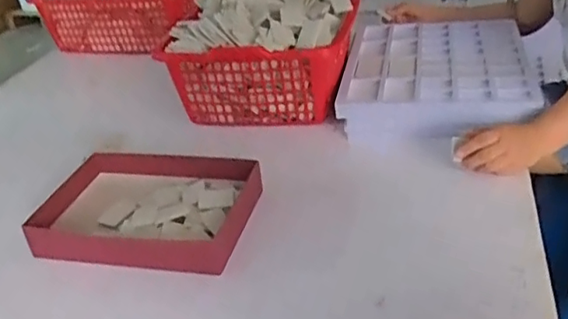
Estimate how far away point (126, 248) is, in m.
0.88
